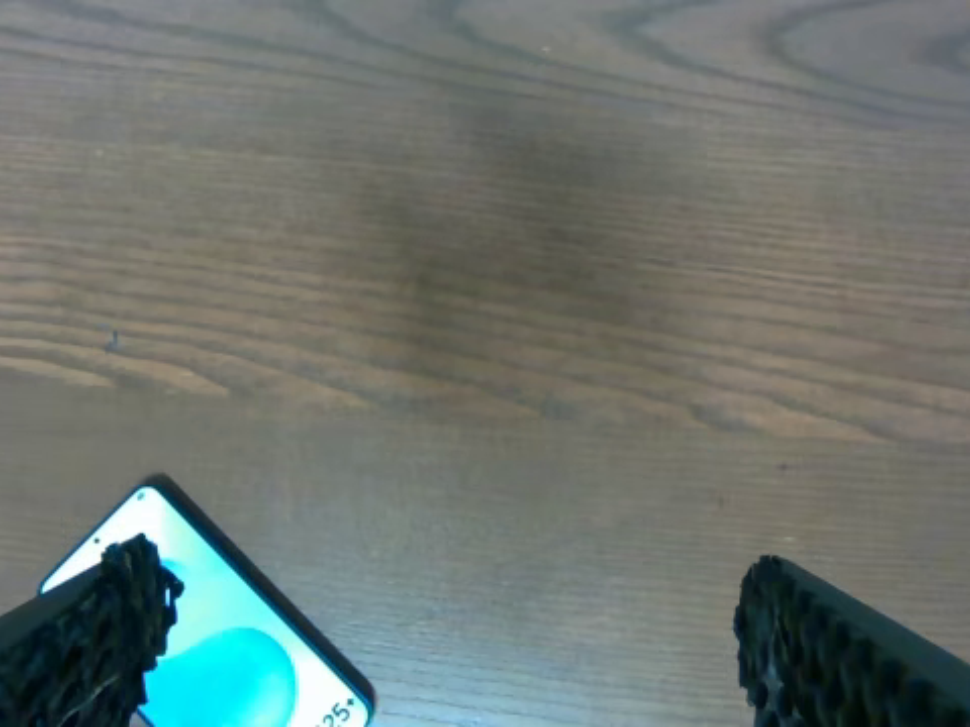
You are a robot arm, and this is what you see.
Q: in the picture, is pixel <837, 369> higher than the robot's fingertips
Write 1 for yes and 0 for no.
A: 1.
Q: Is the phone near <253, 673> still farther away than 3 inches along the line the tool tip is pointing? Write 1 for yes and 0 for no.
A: 1
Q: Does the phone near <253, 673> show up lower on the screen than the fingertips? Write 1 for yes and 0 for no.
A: 1.
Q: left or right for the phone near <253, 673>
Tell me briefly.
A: To bring the tool in line with the phone near <253, 673>, nudge it left.
